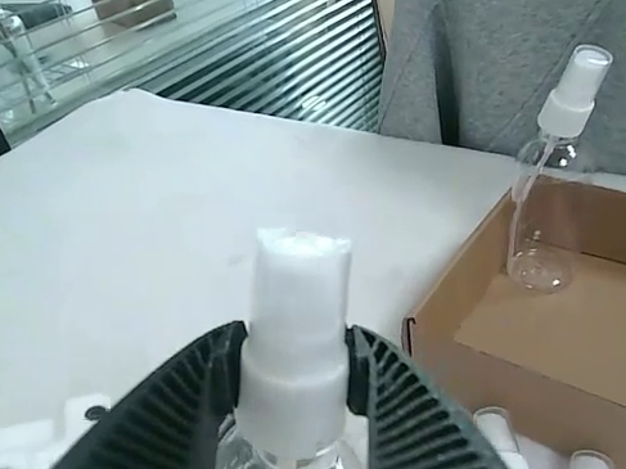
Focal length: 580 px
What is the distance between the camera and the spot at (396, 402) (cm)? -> I'd estimate 10.3 centimetres.
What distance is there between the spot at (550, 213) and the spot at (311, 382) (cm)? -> Roughly 31.8 centimetres in a straight line.
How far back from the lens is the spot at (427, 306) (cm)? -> Estimated at 35.3 centimetres.
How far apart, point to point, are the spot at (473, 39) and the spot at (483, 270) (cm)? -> roughly 23.6 centimetres
